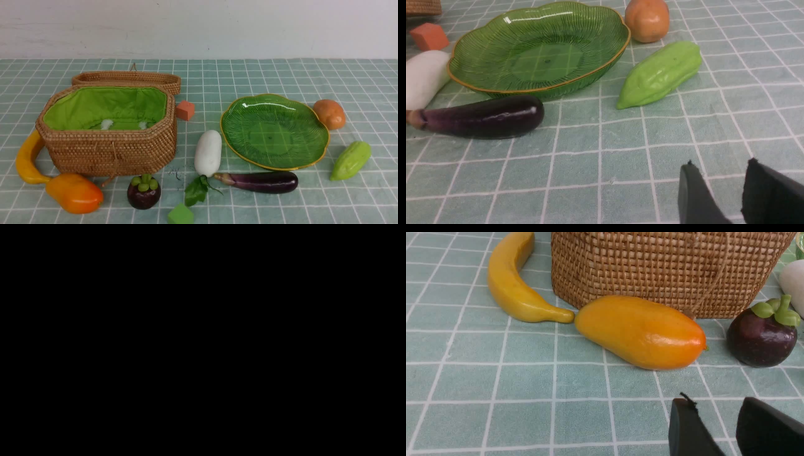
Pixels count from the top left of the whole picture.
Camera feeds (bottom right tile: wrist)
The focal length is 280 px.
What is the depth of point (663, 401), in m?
0.253
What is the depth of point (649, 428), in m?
0.231
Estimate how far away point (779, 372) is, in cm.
30.9
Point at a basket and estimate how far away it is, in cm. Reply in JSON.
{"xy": [654, 269], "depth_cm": 26.9}
